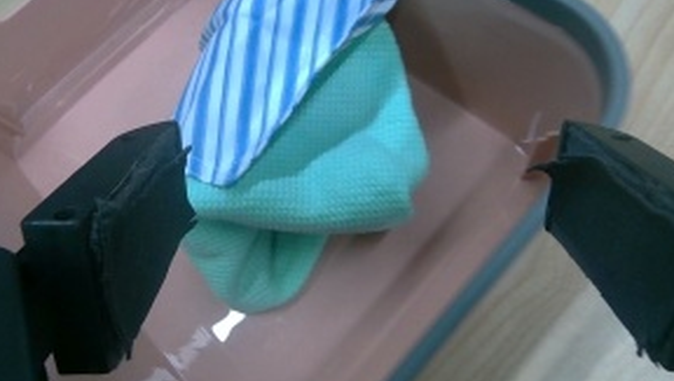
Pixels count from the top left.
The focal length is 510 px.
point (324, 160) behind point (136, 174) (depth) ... 0.105 m.
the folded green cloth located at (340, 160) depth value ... 0.188 m.
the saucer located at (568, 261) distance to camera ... No saucer in view.
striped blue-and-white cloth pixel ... (286, 47)
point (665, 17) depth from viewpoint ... 0.239 m.
